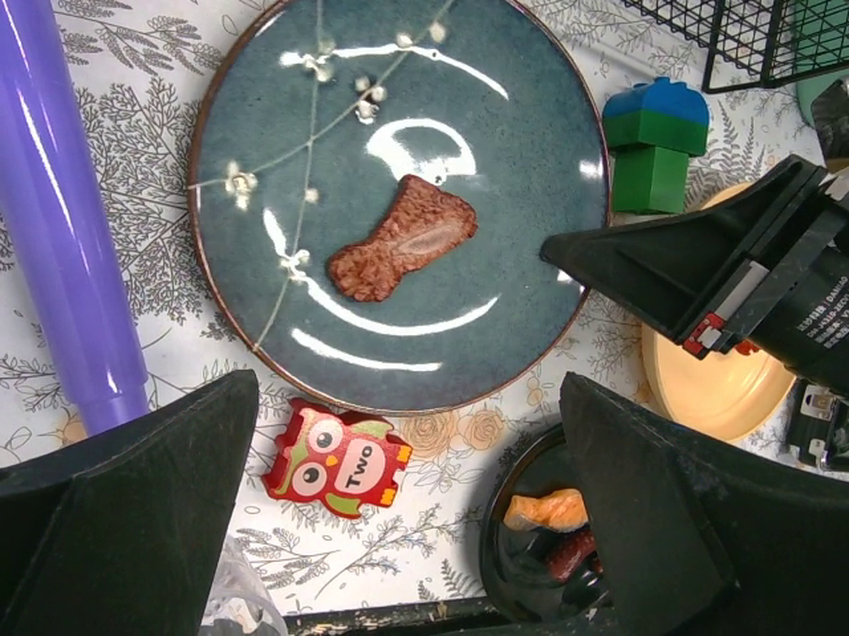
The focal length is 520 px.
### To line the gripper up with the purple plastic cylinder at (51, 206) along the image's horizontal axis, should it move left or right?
Left.

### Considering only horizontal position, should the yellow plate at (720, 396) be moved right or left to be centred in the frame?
Left.

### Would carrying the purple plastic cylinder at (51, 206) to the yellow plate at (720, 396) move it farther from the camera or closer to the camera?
Farther.

